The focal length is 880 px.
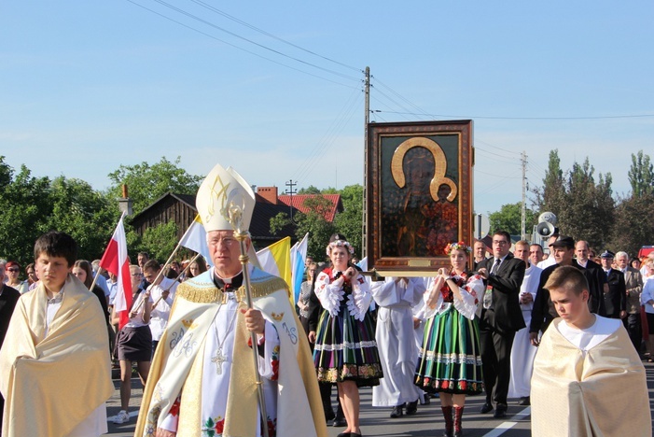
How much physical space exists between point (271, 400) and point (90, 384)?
1.49 metres

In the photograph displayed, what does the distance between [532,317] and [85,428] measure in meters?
5.44

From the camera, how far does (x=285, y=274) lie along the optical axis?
12.3 m

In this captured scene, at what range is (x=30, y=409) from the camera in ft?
18.7

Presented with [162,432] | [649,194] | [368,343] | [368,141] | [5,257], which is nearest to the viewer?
[162,432]

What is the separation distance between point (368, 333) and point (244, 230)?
181 inches

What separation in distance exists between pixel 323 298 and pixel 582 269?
129 inches

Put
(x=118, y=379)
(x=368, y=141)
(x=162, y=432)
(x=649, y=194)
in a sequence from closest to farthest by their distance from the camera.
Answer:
(x=162, y=432) → (x=368, y=141) → (x=118, y=379) → (x=649, y=194)

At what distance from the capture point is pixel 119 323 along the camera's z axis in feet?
36.0

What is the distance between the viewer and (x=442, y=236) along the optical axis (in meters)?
10.8

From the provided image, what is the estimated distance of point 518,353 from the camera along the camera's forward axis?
1208cm

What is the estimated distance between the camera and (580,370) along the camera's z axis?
512cm

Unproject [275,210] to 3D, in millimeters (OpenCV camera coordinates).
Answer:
(-4231, -654, 72593)

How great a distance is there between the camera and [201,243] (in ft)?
37.7

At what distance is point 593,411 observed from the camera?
197 inches

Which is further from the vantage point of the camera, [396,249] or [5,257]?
[5,257]

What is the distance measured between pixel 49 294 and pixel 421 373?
4.60m

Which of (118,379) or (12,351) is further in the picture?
(118,379)

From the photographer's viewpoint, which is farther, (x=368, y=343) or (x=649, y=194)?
(x=649, y=194)

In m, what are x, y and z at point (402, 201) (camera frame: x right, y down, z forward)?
(0.94, -0.21, 10.94)

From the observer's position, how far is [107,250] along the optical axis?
11.6 metres

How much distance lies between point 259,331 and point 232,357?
0.23m

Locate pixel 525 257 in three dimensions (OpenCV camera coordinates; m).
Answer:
(2.73, 0.53, 12.08)
